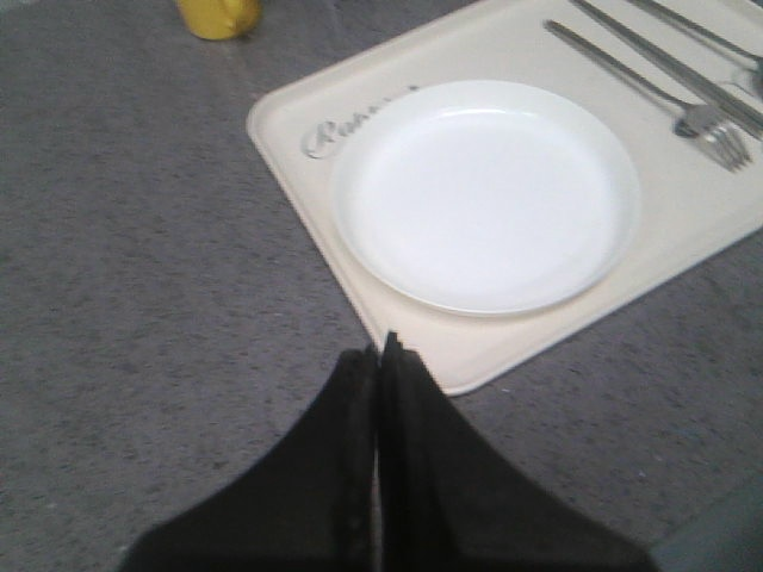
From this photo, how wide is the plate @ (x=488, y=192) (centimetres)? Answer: 18.6
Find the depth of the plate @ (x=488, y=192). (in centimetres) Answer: 37.9
